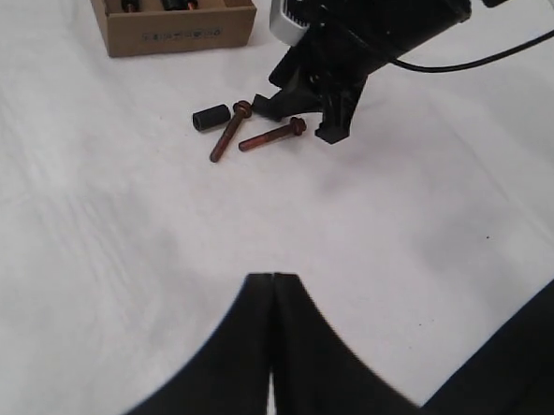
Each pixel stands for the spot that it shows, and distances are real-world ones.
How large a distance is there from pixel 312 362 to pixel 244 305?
24 mm

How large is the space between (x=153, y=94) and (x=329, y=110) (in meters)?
0.176

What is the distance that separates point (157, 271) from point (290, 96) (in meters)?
0.184

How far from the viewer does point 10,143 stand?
1.236ft

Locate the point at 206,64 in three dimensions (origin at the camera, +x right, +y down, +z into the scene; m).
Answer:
(-0.073, -0.148, 0.469)

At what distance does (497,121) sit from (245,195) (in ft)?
1.082

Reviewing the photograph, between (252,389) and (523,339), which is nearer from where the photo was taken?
(252,389)

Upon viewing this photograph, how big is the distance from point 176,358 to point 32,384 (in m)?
0.093

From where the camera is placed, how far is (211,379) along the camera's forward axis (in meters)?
0.072

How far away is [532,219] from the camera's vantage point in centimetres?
49.2

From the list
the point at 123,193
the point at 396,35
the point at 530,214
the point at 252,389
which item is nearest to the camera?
the point at 252,389

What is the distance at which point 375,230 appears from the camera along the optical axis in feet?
1.424

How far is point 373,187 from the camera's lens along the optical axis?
17.94 inches

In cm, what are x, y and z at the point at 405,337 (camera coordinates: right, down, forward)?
(10.7, 10.8, 39.4)

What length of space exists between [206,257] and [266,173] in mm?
101

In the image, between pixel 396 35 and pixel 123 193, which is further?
pixel 123 193

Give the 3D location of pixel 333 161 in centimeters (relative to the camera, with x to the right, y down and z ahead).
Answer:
(5.6, -4.6, 45.7)

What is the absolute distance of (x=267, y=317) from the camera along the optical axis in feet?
0.309

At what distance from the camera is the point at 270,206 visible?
1.364 feet

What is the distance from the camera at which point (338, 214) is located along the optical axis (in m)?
0.431

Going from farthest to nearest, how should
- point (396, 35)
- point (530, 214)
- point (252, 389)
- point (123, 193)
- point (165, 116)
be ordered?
point (530, 214) > point (165, 116) > point (123, 193) > point (396, 35) > point (252, 389)

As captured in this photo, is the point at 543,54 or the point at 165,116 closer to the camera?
the point at 165,116

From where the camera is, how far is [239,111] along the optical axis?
1.439 ft
